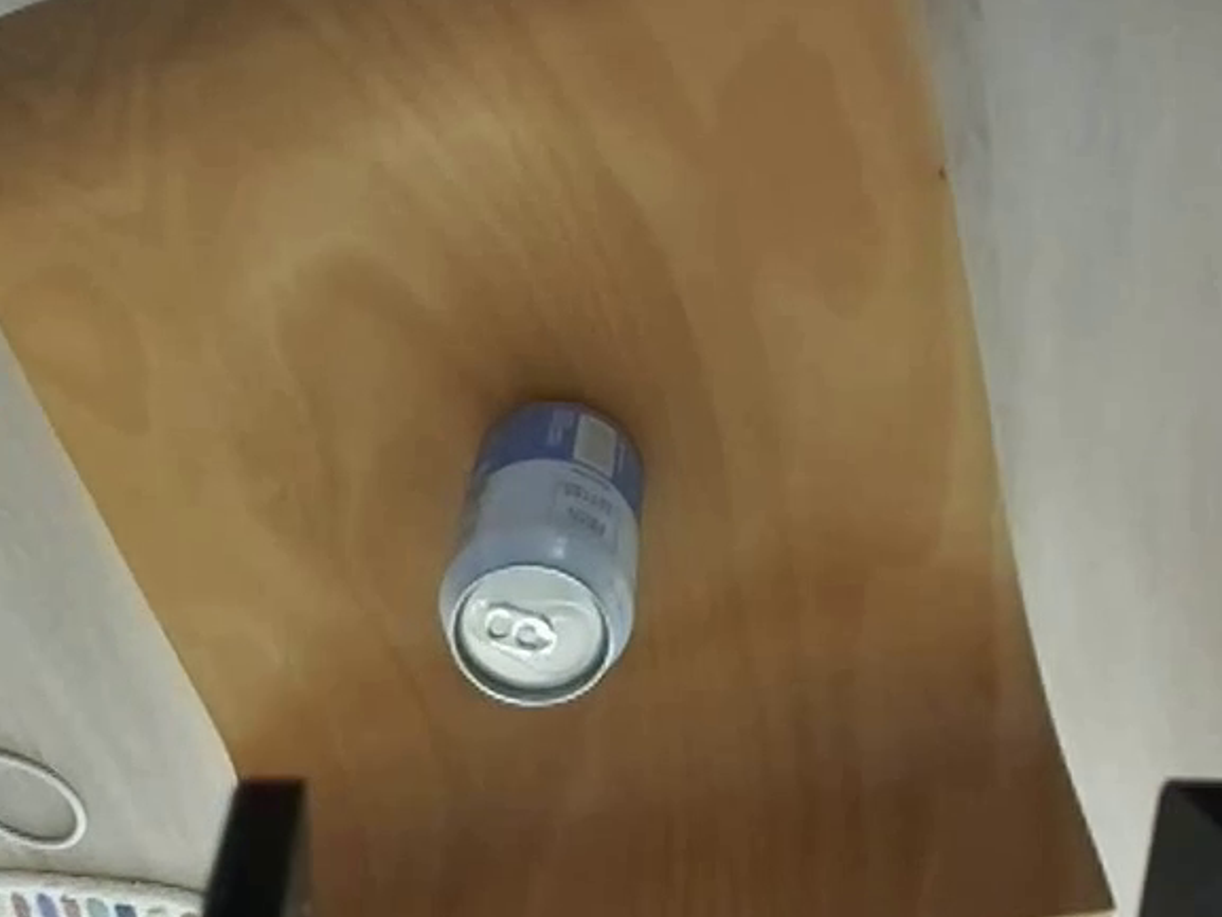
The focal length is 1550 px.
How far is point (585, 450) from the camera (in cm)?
59.0
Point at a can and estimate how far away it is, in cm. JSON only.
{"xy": [547, 536], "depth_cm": 53.8}
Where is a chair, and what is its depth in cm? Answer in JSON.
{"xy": [795, 744], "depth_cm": 67.6}
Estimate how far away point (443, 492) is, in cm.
63.3
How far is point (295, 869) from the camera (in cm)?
14.0
